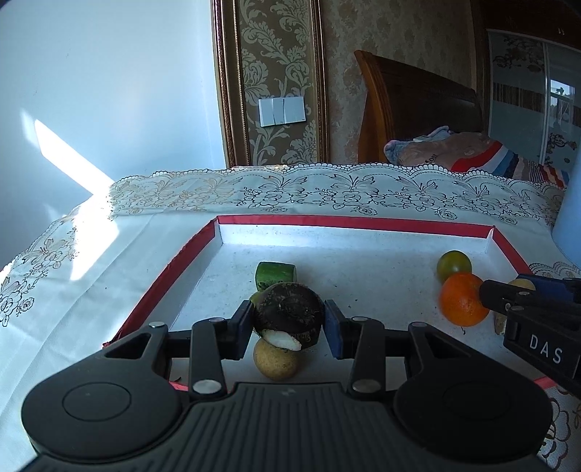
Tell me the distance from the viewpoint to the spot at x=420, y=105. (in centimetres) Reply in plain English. The range from the camera to the spot at x=420, y=105 is 114.6 cm.
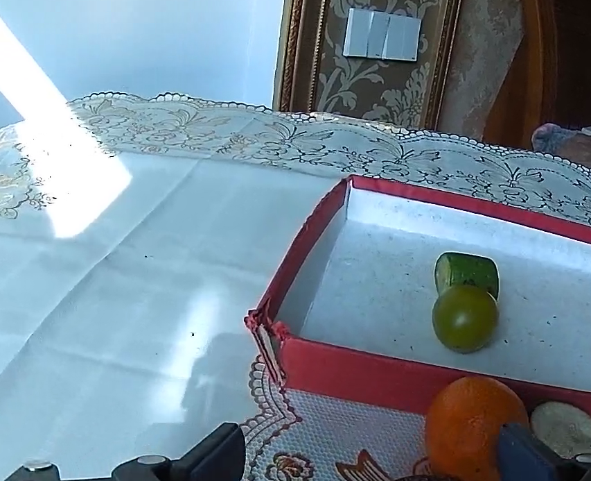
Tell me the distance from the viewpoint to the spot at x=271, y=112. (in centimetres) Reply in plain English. The range from the camera to the spot at x=271, y=112 is 63.1 cm.
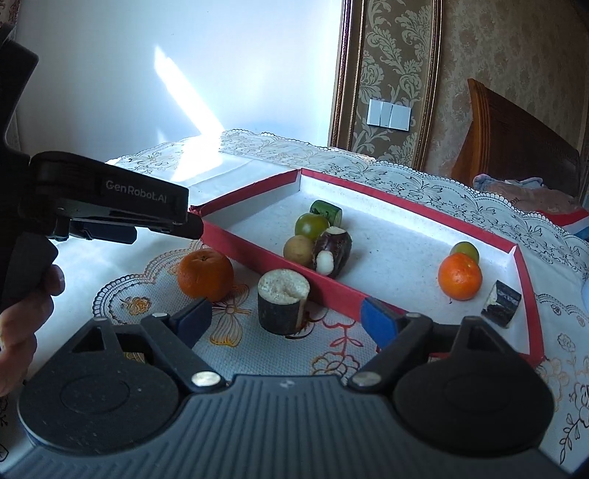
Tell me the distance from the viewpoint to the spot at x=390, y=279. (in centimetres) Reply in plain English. The range from the camera to the spot at x=390, y=279 is 23.4 cm.
